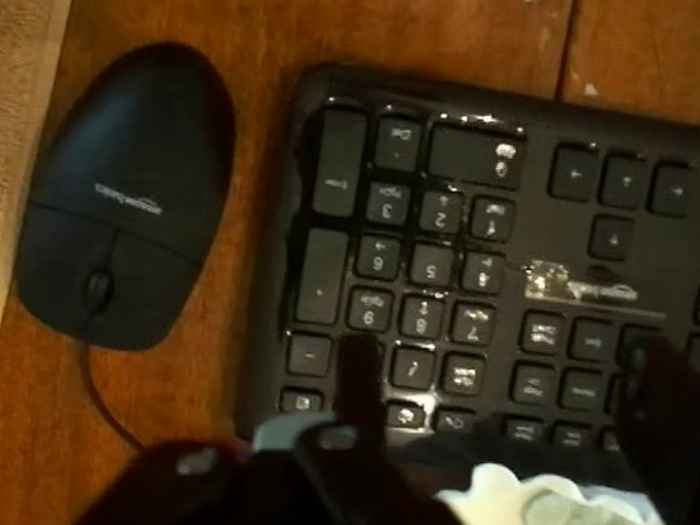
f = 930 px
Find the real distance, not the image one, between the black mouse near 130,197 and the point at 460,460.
15.2 centimetres
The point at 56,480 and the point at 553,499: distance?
19.3 centimetres
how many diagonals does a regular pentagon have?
a regular pentagon has five diagonals.
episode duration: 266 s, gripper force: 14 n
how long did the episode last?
the episode lasted 266 seconds.
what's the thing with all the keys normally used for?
typing on a computer
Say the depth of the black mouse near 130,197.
29.6 centimetres
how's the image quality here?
a bit blurry, with dark shadows and some glare
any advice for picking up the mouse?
grip it gently by the sides of its body and don't yank the cable.
